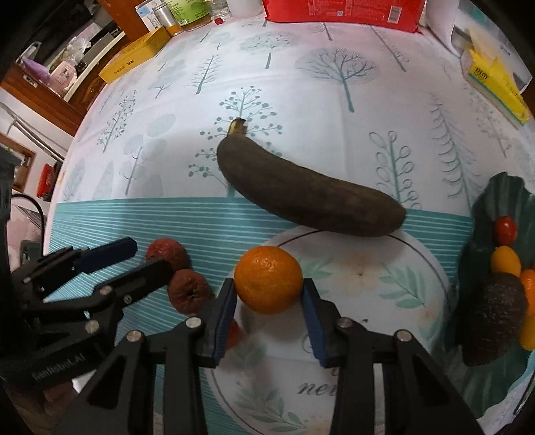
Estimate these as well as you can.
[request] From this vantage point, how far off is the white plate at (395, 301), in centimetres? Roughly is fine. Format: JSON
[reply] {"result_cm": 11}
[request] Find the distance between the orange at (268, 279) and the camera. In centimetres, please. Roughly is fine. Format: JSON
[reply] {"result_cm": 10}
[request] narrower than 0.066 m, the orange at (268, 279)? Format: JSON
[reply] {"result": true}
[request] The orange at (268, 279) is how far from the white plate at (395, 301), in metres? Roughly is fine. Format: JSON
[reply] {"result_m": 0.09}
